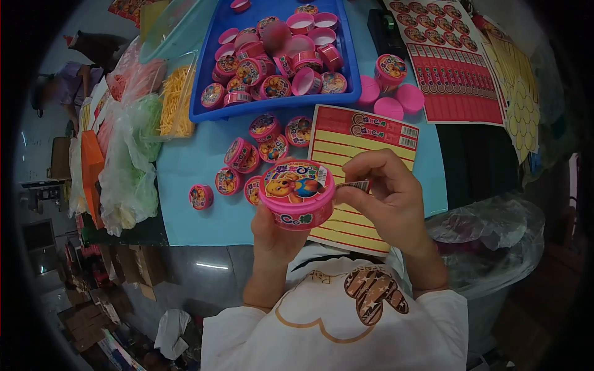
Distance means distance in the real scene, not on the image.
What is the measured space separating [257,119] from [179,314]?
187.7 centimetres

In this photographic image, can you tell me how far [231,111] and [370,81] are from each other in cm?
30.2

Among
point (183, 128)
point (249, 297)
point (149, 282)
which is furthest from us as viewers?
point (149, 282)

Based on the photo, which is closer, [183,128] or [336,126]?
[336,126]

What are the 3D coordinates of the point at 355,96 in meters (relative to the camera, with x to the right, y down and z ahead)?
(0.090, -0.164, 0.292)

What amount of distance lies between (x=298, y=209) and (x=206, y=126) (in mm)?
420

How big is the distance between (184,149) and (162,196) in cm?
17.1

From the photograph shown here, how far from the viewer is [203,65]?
349 mm

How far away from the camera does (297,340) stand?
0.564ft

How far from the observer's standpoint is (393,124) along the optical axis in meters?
0.324

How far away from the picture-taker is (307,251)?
41.3 cm

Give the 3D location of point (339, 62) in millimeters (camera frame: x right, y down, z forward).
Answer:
(72, -263, 318)

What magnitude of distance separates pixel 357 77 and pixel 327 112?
88mm

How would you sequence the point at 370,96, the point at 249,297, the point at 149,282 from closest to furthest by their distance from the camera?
1. the point at 249,297
2. the point at 370,96
3. the point at 149,282

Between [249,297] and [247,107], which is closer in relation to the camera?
[249,297]

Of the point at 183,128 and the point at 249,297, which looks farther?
the point at 183,128

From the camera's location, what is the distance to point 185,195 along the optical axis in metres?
0.449

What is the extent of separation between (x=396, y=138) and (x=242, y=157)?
307 mm

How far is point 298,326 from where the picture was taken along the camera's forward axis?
0.619 feet

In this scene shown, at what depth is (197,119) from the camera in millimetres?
357

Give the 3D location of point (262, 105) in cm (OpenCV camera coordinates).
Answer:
(-8.2, -16.9, 34.2)

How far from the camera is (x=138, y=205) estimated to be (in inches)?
17.02

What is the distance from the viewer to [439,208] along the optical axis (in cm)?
34.1
